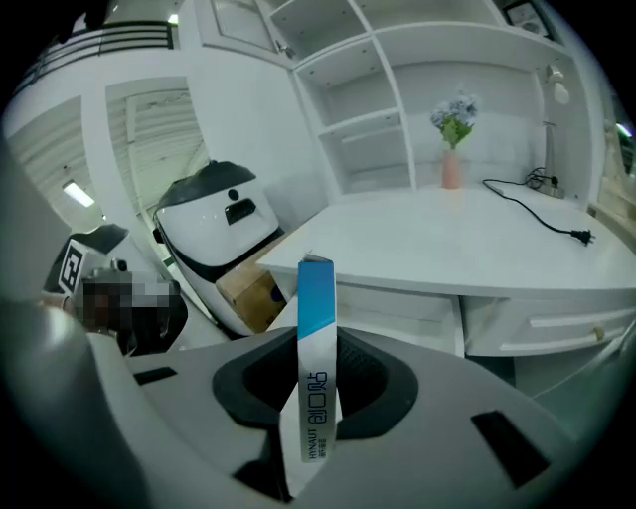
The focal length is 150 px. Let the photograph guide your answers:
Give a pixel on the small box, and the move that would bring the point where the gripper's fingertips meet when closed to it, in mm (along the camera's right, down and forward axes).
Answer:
(315, 299), offset (5, -23, -10)

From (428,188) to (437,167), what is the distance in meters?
0.137

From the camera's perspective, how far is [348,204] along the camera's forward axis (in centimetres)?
47.2

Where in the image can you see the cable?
(538,215)

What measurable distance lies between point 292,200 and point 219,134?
83.9 centimetres

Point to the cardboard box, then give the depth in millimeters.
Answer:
(248, 289), 378 millimeters

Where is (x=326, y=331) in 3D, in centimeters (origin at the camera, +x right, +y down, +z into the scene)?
(0.6, 5.1, 9.2)

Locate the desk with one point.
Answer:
(467, 239)

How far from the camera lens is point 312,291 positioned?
9.7 cm

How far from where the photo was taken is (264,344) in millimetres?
75

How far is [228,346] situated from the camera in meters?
0.067

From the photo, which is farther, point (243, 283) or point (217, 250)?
point (217, 250)

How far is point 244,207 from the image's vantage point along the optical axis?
2.042 feet

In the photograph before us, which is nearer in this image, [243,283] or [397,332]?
[397,332]

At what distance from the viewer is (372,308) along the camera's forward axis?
34.0 cm

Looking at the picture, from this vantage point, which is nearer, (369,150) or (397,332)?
(397,332)

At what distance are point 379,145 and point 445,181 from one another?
301mm

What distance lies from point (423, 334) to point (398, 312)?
0.072 m

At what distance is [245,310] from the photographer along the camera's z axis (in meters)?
0.376

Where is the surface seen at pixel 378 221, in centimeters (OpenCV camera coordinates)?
(12.7, -6.8, 30.1)

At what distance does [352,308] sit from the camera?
372 mm
